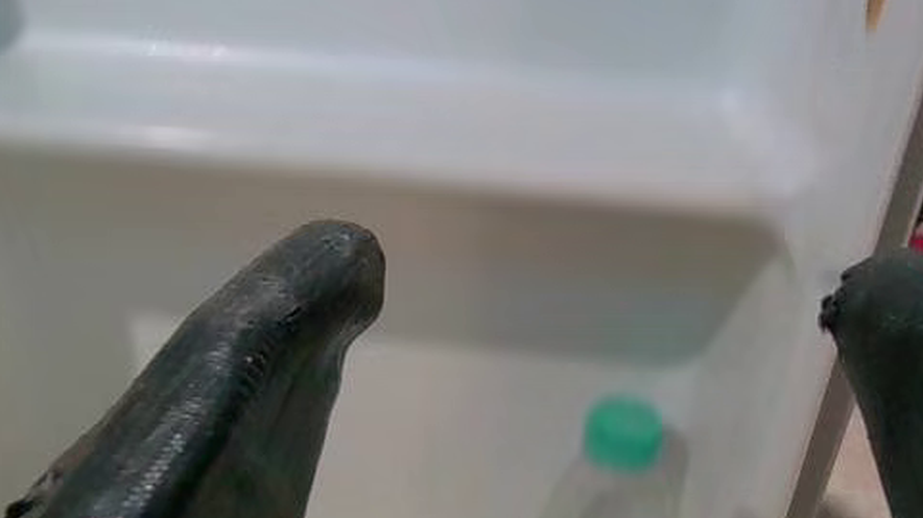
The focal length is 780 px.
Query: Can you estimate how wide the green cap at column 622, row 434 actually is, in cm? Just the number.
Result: 3.0
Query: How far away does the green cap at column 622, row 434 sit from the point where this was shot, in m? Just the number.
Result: 0.293
